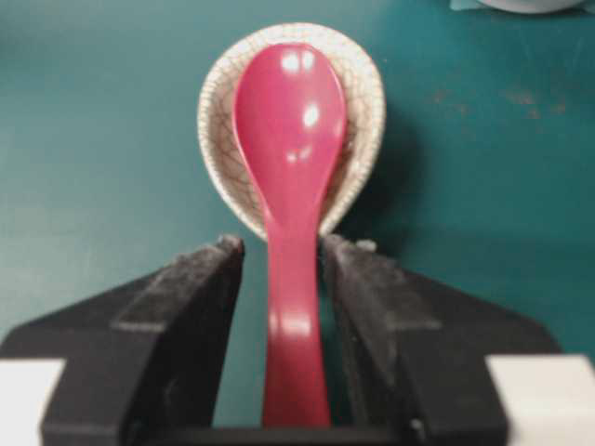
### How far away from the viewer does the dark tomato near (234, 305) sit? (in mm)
dark tomato not found

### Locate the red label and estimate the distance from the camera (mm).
can't see any red label

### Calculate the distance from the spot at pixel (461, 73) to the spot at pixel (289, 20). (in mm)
about 77 mm

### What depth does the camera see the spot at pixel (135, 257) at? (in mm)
about 210 mm

